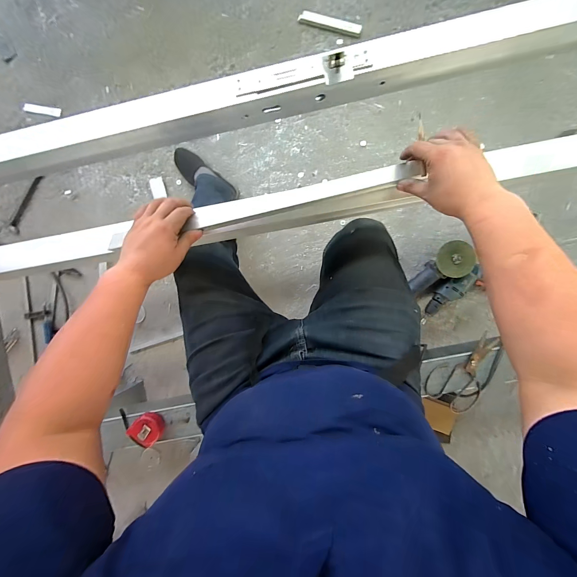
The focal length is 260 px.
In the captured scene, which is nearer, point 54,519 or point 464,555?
point 464,555

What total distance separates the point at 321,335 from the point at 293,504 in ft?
0.891

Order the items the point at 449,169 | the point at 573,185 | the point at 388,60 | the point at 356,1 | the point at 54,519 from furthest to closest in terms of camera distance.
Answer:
1. the point at 356,1
2. the point at 573,185
3. the point at 388,60
4. the point at 449,169
5. the point at 54,519

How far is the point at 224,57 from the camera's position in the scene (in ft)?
3.259

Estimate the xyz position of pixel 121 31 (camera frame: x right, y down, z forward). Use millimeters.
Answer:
(-667, -1025, 1054)

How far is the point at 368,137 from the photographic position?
91.7 cm

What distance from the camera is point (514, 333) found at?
0.958 ft

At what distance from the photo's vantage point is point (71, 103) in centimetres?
103.1

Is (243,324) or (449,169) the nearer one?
(449,169)

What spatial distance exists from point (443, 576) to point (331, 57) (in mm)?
628

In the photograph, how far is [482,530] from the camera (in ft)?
0.599

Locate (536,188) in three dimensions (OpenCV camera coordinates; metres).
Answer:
(0.859, -0.347, 0.918)

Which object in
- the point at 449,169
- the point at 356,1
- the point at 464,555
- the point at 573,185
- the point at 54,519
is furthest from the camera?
the point at 356,1

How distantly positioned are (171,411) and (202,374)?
240 mm

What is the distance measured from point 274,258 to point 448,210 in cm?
66.2

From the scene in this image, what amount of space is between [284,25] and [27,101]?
1.050 meters

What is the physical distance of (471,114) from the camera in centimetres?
92.1

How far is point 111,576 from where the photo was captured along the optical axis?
0.189 m

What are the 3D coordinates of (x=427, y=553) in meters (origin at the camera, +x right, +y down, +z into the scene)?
(0.088, 0.168, 0.168)

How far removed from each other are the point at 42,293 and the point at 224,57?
112.5 centimetres

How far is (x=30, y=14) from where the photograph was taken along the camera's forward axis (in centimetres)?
108.9

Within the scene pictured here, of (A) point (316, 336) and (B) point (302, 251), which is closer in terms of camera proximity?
(A) point (316, 336)

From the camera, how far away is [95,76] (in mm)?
1058
